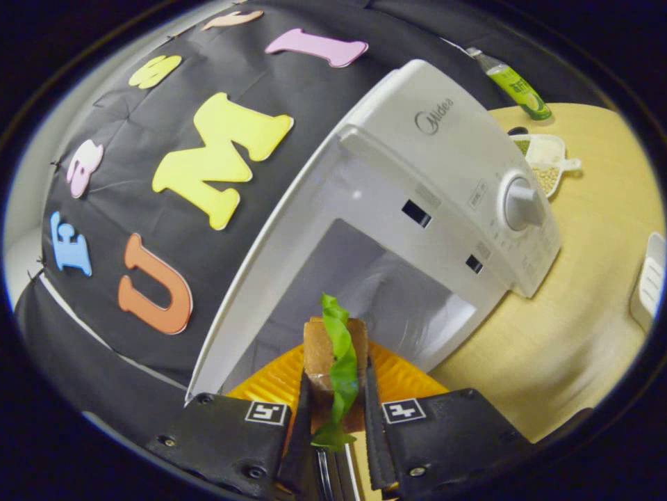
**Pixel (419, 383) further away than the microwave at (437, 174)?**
No.

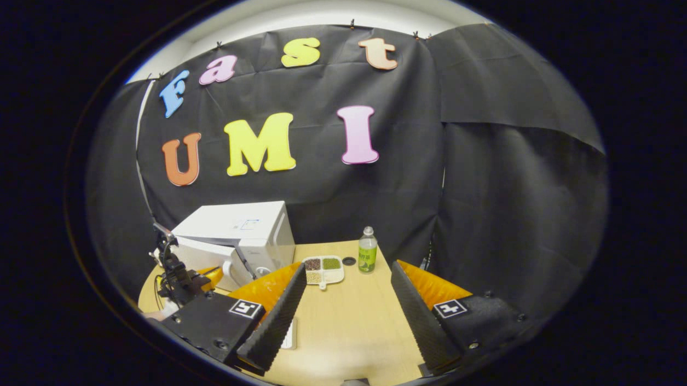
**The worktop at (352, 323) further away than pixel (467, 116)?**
No.

